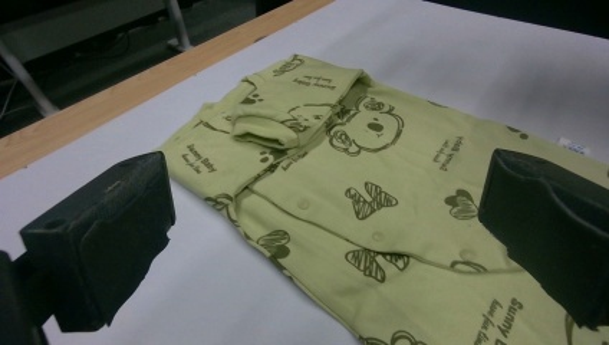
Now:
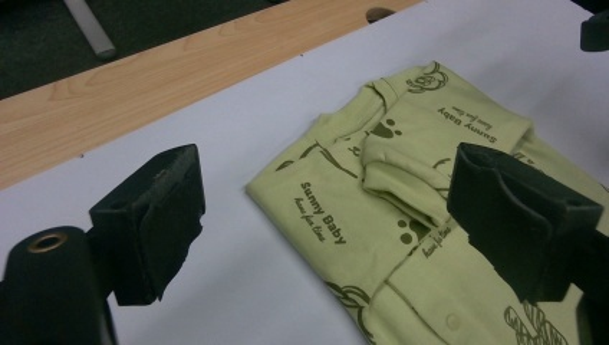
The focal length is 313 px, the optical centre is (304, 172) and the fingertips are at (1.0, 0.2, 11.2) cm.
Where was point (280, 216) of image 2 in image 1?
[171, 167]
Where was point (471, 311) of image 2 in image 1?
[318, 194]
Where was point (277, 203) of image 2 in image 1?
[170, 160]
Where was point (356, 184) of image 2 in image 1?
[229, 137]
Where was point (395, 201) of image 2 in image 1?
[257, 140]
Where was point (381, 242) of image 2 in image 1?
[244, 164]
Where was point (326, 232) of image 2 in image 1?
[203, 167]
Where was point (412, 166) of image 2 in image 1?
[262, 112]
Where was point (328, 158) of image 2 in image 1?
[207, 127]
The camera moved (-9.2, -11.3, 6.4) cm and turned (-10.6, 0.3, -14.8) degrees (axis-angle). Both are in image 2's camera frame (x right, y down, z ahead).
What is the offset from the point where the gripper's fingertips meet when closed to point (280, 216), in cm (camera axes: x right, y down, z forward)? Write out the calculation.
Match in image 1: (171, 167)
Lens distortion: small
Corrected for the turn = (171, 167) rotated by (10.6, -0.3, 14.8) degrees = (178, 73)
Parallax in y = 73 − 216 = -143 px
Pixels from centre = 73 − 172 = -99 px
Depth = (focal length × move down − pixels from centre × move ahead) ÷ parallax = (313 × (-11.3) − (-99) × 6.4) ÷ (-143) = (-3536.9 − (-633.6)) ÷ (-143) = -2903.3 ÷ (-143) = 20.3 cm
Right of the camera = (x − centre x) × depth ÷ focal length = (280 − 304) × 20.3 ÷ 313 = -1.6 cm
Down from the camera = (y − centre y) × depth ÷ focal length = (216 − 172) × 20.3 ÷ 313 = 2.9 cm
Offset = (right, down, depth) − fingertips = (-1.6, 2.9, 20.3) − (1.0, 0.2, 11.2) = (-2.6, 2.7, 9.1) cm
Between the fingers? no
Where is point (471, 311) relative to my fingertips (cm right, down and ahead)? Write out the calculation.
Match in image 1: (318, 194)
Lens distortion: small
Corrected for the turn = (318, 194) rotated by (10.6, -0.3, 14.8) degrees = (318, 139)
Parallax in y = 139 − 311 = -172 px
Pixels from centre = 139 − 172 = -33 px
Depth = (focal length × move down − pixels from centre × move ahead) ÷ parallax = (313 × (-11.3) − (-33) × 6.4) ÷ (-172) = (-3536.9 − (-211.2)) ÷ (-172) = -3325.7 ÷ (-172) = 19.3 cm
Right of the camera ≈ 10.4 cm
Down from the camera ≈ 8.7 cm
Offset = (right, down, depth) − fingertips = (10.4, 8.7, 19.3) − (1.0, 0.2, 11.2) = (9.4, 8.5, 8.1) cm
Between the fingers? no
